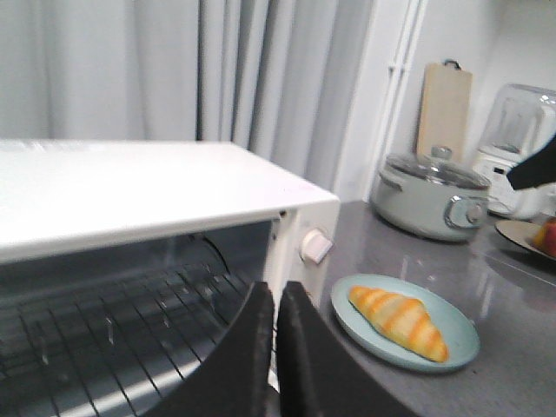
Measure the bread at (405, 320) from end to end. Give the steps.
Real size ≈ 13.5 cm
Endpoints: (349, 292), (442, 339)
Apparent size = √((442 - 349)² + (339 - 292)²) = 104 px
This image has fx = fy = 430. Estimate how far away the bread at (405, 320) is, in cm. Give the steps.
Distance from the camera = focal length · real size / apparent size = 430 · 13.5 / 104 = 55.8 cm
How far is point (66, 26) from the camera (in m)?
0.555
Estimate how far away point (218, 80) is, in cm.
72.0
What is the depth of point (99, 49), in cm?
57.9
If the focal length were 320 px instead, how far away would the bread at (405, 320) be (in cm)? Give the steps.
Distance from the camera = focal length · real size / apparent size = 320 · 13.5 / 104 = 41.5 cm
